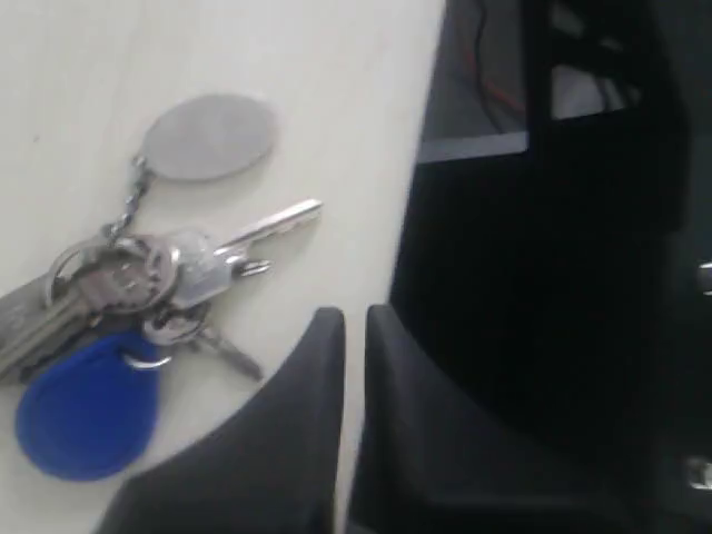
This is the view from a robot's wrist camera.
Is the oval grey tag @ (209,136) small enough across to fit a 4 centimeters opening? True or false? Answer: True
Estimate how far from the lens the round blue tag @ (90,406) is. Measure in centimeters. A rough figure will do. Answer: The round blue tag @ (90,406) sits about 14 centimeters away.
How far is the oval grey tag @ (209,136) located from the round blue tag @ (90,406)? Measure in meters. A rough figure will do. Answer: approx 0.08 meters
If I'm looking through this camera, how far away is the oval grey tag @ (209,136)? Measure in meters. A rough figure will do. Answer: About 0.16 meters.
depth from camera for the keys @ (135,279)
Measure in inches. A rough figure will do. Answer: Roughly 6 inches from the viewpoint.
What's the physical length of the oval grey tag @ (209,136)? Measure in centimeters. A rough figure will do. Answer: It's 4 centimeters long.
